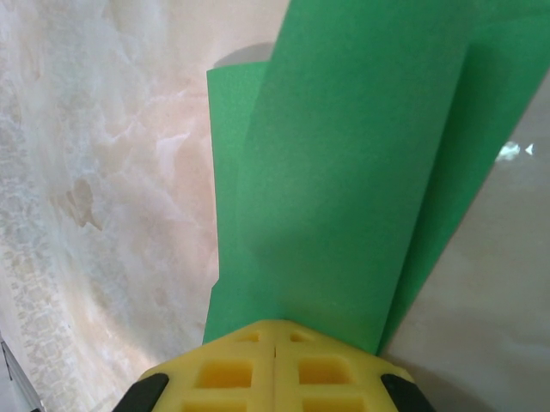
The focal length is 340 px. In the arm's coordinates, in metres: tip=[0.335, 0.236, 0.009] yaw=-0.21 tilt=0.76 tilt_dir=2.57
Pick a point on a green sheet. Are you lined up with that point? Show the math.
Green sheet: at (331, 133)
Going straight down, the gripper lands at: (283, 333)
Offset right in the picture: about 0.017 m
Offset up in the picture: about 0.054 m
Picture right, in the arm's axes = (cos(yaw), sin(yaw)) = (cos(-0.21), sin(-0.21)) = (0.978, -0.208)
Picture up, in the arm's axes = (-sin(yaw), cos(yaw)) = (0.208, 0.978)
Move = offset right * picture right + offset up * picture up = 0.017 * (0.978, -0.208) + 0.054 * (0.208, 0.978) = (0.028, 0.049) m
Target = tip + move = (0.335, 0.236) + (0.028, 0.049) = (0.363, 0.285) m
Distance to move = sqrt(0.028^2 + 0.049^2) = 0.056 m
Lined up (within 0.02 m)? 0.056 >= 0.02, so no
